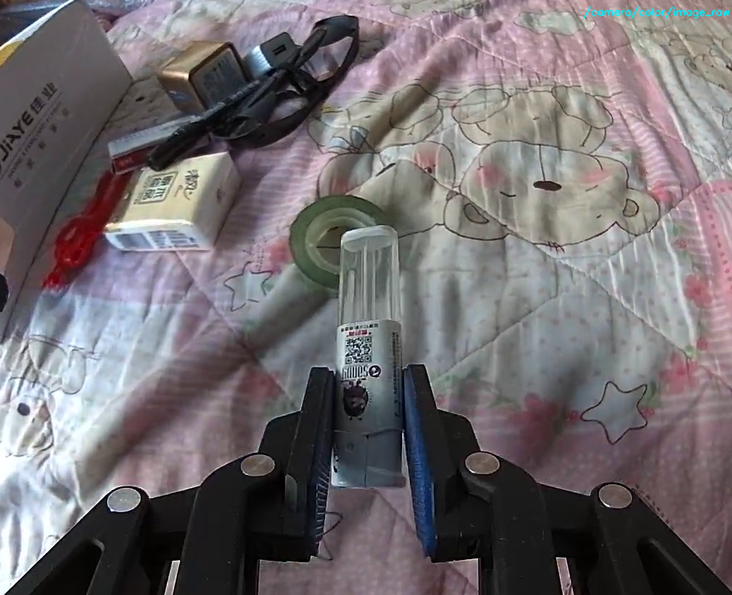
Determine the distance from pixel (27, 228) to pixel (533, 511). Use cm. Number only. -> 36.8
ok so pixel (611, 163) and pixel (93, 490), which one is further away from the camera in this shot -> pixel (611, 163)
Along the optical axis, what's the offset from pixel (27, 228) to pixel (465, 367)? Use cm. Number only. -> -10.0
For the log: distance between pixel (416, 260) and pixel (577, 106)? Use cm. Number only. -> 14.4
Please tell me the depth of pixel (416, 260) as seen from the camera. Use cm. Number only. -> 19.7
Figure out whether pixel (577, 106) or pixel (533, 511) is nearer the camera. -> pixel (533, 511)
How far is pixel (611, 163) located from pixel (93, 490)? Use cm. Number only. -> 31.2
